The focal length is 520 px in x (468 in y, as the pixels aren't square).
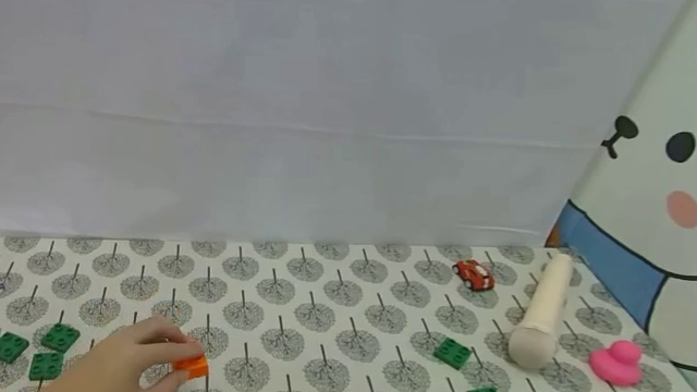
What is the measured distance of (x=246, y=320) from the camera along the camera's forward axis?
616mm

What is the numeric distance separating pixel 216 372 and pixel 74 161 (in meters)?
0.338

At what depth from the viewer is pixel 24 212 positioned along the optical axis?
63.5 centimetres

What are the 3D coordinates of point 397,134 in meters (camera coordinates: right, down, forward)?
(0.058, -0.086, 0.696)

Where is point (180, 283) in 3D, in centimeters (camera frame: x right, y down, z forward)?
(-21.4, 12.7, 64.2)

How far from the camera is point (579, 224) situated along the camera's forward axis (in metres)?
0.850

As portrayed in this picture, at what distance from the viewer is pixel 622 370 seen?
0.659 meters

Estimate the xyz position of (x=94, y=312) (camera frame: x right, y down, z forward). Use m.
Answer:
(-0.302, 0.157, 0.573)

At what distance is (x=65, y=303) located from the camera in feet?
1.886

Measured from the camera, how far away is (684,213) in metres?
0.701

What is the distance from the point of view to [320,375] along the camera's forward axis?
577 millimetres

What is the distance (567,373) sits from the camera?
656mm

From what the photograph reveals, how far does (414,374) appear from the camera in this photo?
0.610 metres
